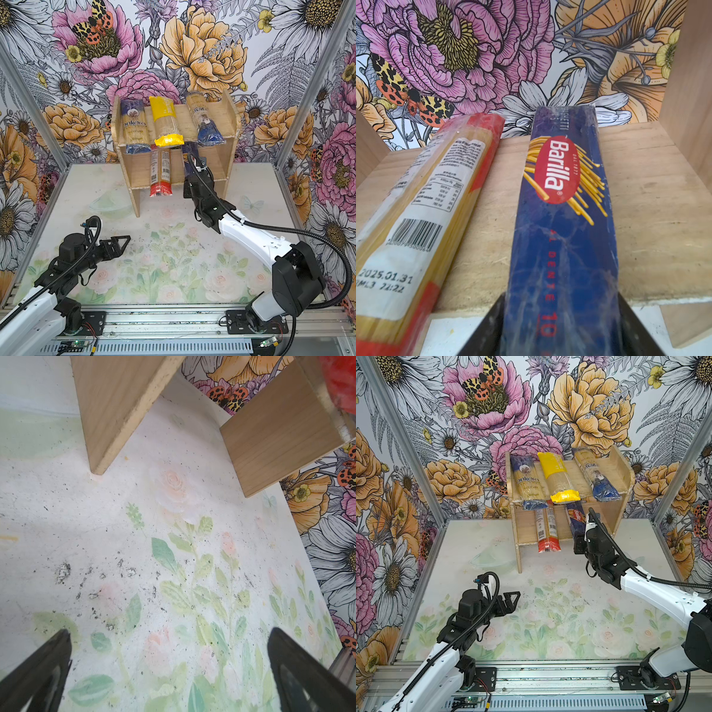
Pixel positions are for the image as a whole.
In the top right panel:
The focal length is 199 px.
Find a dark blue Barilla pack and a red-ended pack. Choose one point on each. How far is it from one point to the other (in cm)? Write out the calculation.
Dark blue Barilla pack: at (563, 191), depth ≈ 11.1 cm
Red-ended pack: at (428, 215), depth ≈ 15.0 cm
Offset in the image plane ≈ 10.3 cm
Depth offset = 15.0 - 11.1 = 3.9 cm
Straight-line distance = √(offset in the image plane² + depth offset²) = √(10.3² + 3.9²) = 11.0 cm
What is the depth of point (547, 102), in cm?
39.7
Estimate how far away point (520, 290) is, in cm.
7.8
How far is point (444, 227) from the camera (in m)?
0.15
